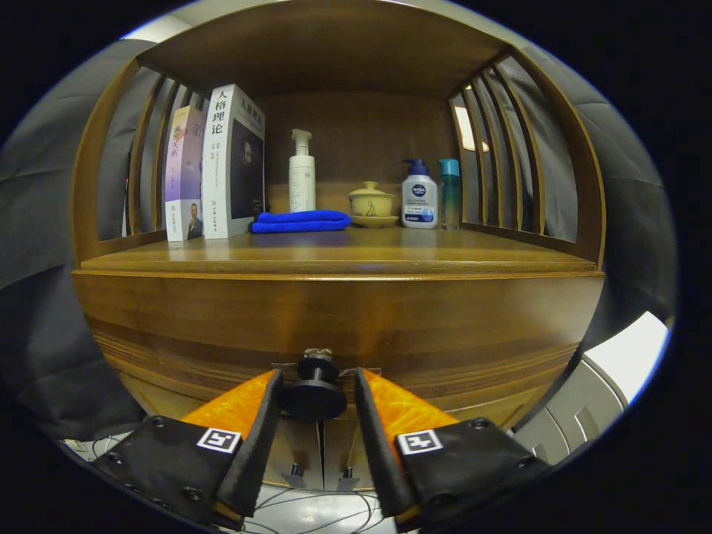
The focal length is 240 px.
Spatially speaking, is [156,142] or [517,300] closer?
[517,300]

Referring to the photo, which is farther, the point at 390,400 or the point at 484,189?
the point at 484,189

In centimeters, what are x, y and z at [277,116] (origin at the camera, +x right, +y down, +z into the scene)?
(-15.3, -37.4, 40.6)

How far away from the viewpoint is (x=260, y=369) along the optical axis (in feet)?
0.476

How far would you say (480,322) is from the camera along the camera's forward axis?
0.480 ft

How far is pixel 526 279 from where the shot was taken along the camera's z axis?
14.2 cm

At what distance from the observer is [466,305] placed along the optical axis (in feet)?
0.469

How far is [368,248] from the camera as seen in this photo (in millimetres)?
185

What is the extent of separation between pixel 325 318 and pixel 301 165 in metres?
0.311

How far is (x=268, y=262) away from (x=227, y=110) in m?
0.271

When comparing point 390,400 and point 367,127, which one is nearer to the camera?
point 390,400

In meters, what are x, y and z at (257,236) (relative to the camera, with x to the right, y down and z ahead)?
(-0.118, -0.044, 0.277)

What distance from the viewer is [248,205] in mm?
328

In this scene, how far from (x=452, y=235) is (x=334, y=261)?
0.213 metres

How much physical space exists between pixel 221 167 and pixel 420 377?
32.6 centimetres

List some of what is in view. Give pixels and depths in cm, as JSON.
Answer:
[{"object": "teal bottle", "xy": [449, 190], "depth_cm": 36.1}, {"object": "countertop", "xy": [328, 255], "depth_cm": 15.9}, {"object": "black round knob", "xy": [313, 399], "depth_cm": 10.8}, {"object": "white pump bottle", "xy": [302, 174], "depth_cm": 35.1}, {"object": "lidded cream cup", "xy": [371, 202], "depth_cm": 35.4}, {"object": "white-and-blue lotion bottle", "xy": [419, 196], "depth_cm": 37.6}]

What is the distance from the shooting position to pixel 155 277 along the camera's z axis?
0.420 ft

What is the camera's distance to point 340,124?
42.2 centimetres
